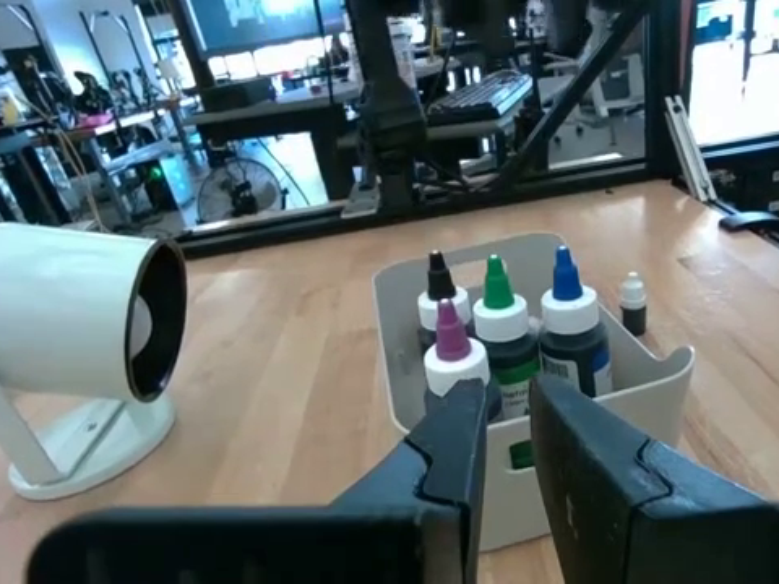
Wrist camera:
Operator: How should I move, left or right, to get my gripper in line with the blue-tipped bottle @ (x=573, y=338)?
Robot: right
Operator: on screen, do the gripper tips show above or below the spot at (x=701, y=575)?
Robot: above
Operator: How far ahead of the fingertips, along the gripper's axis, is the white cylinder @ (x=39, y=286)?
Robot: 17.8 centimetres
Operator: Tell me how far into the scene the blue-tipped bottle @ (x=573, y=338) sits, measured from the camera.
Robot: 26.1 centimetres
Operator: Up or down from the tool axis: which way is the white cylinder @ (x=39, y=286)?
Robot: down
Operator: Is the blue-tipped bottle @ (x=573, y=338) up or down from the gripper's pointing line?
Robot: down
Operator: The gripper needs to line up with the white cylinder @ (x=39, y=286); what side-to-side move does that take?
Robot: 24.2 centimetres to the left
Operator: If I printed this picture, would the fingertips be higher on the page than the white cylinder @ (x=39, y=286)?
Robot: no
